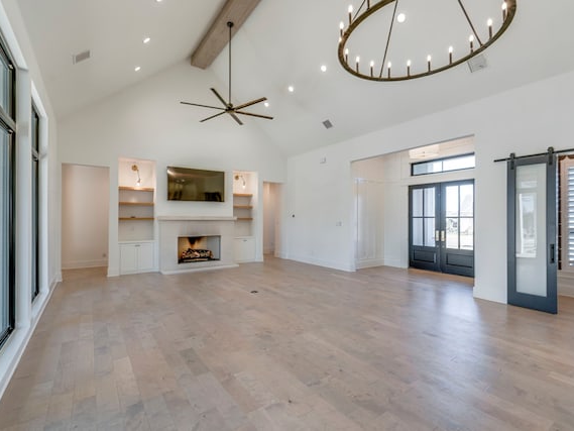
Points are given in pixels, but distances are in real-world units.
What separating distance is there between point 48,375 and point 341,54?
395 centimetres

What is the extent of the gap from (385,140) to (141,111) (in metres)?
5.76

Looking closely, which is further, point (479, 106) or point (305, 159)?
point (305, 159)

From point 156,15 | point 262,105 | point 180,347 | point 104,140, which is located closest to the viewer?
point 180,347

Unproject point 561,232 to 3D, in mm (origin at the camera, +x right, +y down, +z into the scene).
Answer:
(4982, 312, 5362)

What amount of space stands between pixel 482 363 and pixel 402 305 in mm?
1823

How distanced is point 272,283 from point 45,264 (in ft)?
12.6

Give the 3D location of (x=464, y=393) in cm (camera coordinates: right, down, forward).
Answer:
(136, 136, 227)

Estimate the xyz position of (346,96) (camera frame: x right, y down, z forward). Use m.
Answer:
(1.25, -2.49, 6.19)

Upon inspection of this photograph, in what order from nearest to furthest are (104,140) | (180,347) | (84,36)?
(180,347) < (84,36) < (104,140)

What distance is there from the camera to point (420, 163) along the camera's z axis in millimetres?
7803

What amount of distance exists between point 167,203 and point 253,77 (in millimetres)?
3808

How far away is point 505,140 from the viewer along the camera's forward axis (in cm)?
467

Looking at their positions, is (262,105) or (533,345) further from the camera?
(262,105)

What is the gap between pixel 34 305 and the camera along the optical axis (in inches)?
157

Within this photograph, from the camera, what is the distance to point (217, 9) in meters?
5.57

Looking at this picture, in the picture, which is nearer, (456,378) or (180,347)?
(456,378)

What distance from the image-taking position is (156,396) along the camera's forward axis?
222cm

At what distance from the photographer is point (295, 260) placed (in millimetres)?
9124

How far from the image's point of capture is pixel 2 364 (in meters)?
2.43

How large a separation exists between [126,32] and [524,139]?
620 centimetres

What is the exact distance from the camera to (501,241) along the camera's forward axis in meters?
4.74

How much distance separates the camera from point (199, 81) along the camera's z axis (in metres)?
7.85
